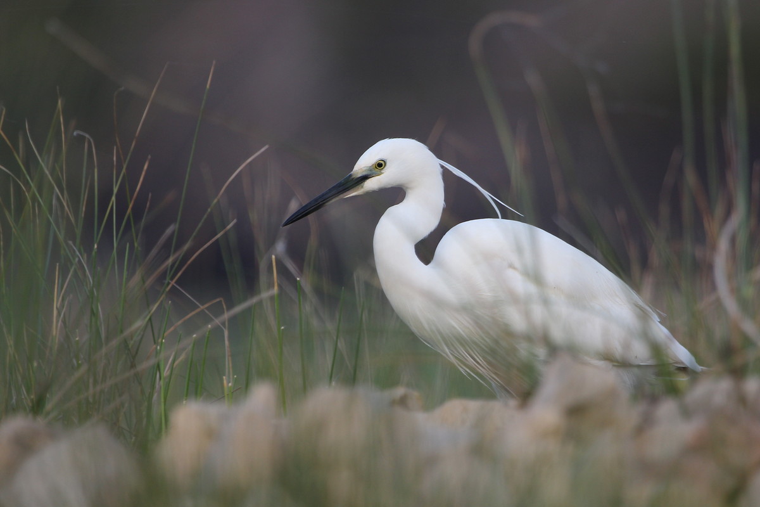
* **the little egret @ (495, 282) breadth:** 5.3 inches
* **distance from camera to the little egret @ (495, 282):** 38.5 inches
